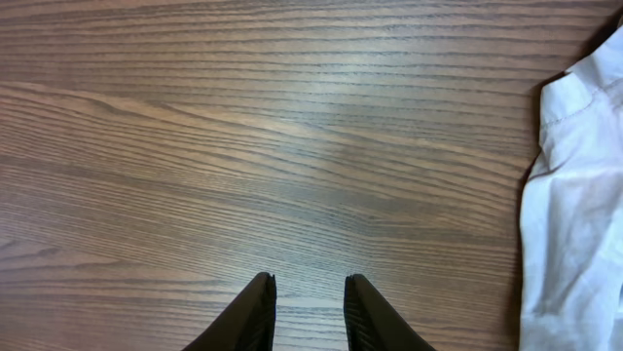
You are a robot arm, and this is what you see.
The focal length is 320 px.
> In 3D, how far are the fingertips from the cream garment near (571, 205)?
24.6 cm.
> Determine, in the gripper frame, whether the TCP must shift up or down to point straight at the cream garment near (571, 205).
Down.
